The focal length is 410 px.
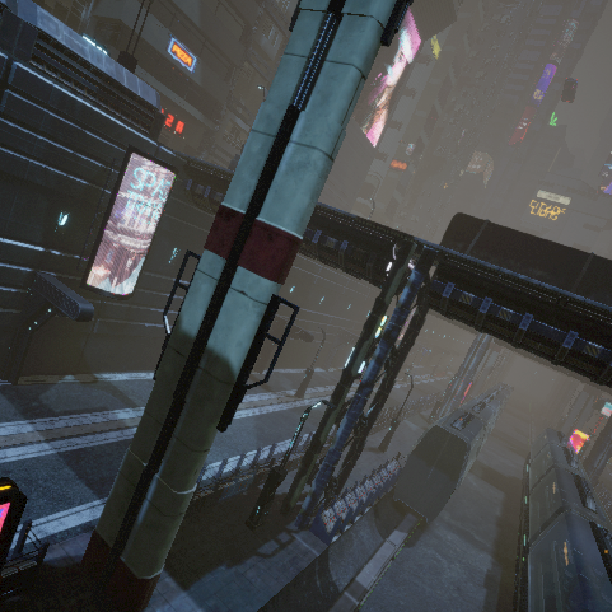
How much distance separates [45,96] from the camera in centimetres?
1561

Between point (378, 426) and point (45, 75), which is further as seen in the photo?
point (378, 426)

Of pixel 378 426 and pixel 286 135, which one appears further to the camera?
pixel 378 426

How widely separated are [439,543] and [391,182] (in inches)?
2708

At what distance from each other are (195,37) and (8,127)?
19.3m

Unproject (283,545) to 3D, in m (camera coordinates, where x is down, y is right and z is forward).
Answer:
(8.89, -0.82, 14.51)

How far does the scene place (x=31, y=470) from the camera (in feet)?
44.1

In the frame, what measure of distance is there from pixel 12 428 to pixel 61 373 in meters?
5.57

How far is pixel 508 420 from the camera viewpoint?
69.0 m

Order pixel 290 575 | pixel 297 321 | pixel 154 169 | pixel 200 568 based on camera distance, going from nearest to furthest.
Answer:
1. pixel 200 568
2. pixel 290 575
3. pixel 154 169
4. pixel 297 321

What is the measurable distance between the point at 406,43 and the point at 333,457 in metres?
60.7

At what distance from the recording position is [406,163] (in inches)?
3054

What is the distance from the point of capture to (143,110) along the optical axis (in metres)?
19.0

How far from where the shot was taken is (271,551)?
14.0 metres

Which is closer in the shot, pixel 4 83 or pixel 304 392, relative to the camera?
pixel 4 83

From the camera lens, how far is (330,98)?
28.5 feet

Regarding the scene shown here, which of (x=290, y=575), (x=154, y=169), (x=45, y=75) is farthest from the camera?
(x=154, y=169)

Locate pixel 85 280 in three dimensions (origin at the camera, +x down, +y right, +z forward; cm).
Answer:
(-104, -980, 1886)

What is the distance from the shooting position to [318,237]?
16.8 metres

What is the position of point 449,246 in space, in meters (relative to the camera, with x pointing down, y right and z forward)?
(-2.83, 7.05, 19.76)

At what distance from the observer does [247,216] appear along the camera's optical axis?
30.1 feet

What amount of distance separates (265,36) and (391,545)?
133 ft

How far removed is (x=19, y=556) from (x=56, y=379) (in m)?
11.9
